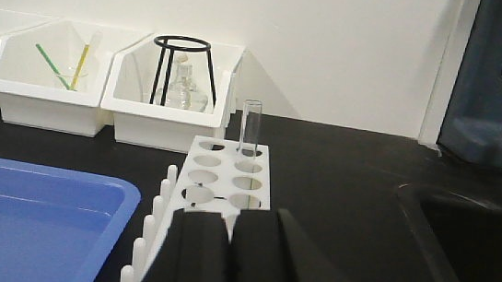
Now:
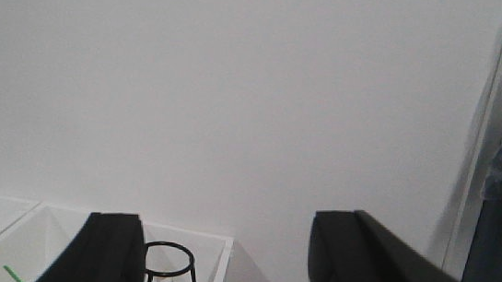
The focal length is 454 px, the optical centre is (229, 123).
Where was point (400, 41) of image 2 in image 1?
out of view
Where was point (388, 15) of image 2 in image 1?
out of view
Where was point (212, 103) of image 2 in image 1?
out of view
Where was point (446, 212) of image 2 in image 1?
[447, 8]
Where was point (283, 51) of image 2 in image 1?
out of view
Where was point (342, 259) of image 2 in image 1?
on the gripper
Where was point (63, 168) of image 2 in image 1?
out of view
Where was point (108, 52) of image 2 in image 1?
out of view
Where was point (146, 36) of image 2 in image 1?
out of view
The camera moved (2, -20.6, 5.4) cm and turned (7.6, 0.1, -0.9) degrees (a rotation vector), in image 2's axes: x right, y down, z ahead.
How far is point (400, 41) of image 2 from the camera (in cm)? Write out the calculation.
Match in image 1: out of view, so can't triangulate
Depth by eye ≈ 63.0 cm
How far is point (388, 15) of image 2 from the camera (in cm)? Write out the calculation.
Match in image 1: out of view, so can't triangulate
Depth by eye ≈ 62.5 cm
